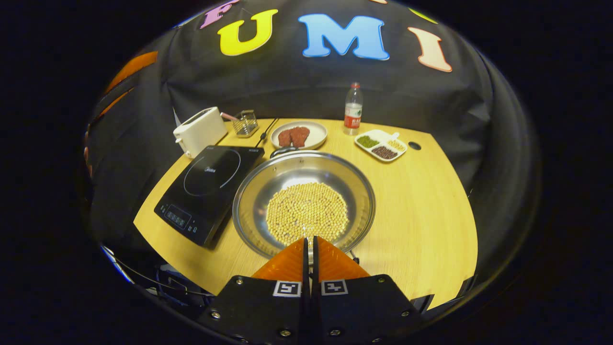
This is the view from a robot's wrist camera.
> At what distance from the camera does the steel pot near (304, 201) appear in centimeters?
about 33.2 cm
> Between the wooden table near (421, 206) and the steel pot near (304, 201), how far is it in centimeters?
about 29.2 cm
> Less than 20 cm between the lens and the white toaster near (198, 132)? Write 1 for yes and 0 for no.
0
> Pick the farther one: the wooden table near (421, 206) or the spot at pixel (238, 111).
the spot at pixel (238, 111)
